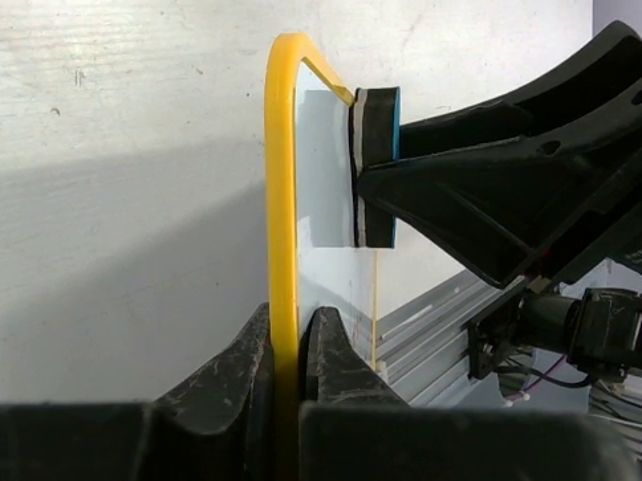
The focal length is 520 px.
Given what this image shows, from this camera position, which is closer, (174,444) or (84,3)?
(174,444)

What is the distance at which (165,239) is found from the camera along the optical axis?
11.19 inches

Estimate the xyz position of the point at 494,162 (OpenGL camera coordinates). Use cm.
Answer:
(6.8, 3.1, -20.6)

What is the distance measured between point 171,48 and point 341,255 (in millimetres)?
161

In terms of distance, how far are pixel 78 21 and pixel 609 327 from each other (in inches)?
19.48

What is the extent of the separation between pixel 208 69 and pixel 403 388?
0.315 metres

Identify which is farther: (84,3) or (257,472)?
(84,3)

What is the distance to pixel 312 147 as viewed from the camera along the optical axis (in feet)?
0.427

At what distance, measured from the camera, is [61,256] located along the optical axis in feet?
0.812

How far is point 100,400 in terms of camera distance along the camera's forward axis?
0.884 ft

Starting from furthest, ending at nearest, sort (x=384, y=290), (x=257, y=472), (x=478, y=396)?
1. (x=478, y=396)
2. (x=384, y=290)
3. (x=257, y=472)

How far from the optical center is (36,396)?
24.5cm

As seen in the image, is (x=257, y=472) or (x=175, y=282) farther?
(x=175, y=282)

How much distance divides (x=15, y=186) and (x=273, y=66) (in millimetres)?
178

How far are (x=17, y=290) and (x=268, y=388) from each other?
0.631 ft

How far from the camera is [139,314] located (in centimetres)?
27.8

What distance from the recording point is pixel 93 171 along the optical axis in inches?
10.01

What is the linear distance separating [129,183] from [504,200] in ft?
0.598

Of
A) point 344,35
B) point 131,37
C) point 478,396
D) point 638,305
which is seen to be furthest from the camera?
point 478,396

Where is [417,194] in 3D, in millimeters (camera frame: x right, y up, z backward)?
(41, 20, -225)

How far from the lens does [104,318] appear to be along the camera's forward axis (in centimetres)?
26.5

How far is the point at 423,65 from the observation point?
42.7 centimetres

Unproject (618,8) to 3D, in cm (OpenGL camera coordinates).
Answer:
(38.3, 29.8, -67.6)
